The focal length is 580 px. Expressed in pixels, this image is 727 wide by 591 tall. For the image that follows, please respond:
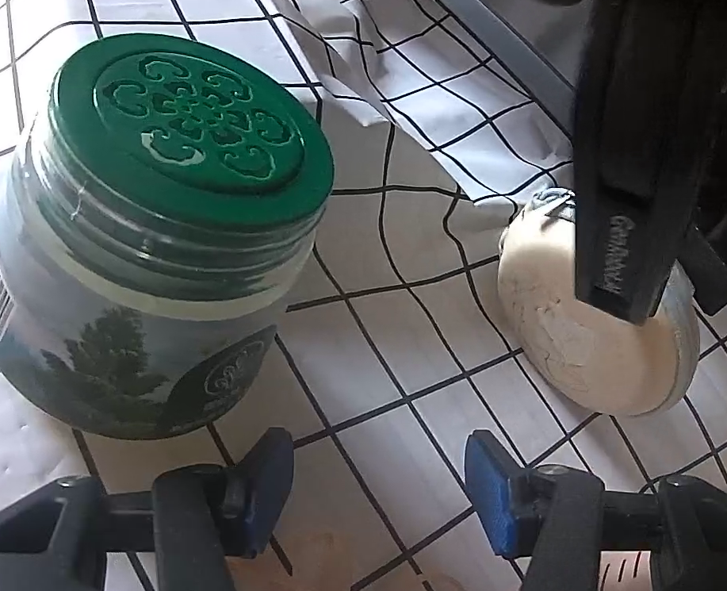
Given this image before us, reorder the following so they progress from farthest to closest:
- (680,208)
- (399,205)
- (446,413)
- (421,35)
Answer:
(421,35) → (399,205) → (446,413) → (680,208)

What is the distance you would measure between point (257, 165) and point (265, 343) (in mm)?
47

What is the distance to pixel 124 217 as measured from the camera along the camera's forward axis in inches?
3.78

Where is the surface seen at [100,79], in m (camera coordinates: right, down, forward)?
(-0.052, -0.043, 0.104)

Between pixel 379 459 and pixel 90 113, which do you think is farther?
pixel 379 459

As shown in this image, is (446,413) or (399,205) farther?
(399,205)

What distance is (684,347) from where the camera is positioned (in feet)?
0.593

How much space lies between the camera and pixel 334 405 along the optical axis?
192mm

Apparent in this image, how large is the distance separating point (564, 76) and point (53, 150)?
225 millimetres

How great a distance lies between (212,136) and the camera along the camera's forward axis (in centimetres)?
11.2

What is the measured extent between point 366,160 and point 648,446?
18.7 cm

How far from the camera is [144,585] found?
0.112 meters

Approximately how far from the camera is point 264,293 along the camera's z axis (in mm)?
122

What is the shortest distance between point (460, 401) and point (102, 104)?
0.173 metres

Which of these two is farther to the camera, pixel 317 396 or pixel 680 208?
pixel 317 396

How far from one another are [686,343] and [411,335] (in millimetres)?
107

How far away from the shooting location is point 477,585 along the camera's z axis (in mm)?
174

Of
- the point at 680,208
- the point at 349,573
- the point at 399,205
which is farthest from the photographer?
the point at 399,205

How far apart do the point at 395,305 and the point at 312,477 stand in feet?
0.303

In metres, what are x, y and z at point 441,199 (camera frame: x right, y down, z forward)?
(0.037, -0.045, 0.276)

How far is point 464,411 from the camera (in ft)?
0.741

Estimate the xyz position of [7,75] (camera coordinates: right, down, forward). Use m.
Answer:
(-0.133, -0.082, 0.182)

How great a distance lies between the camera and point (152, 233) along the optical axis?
0.322 feet
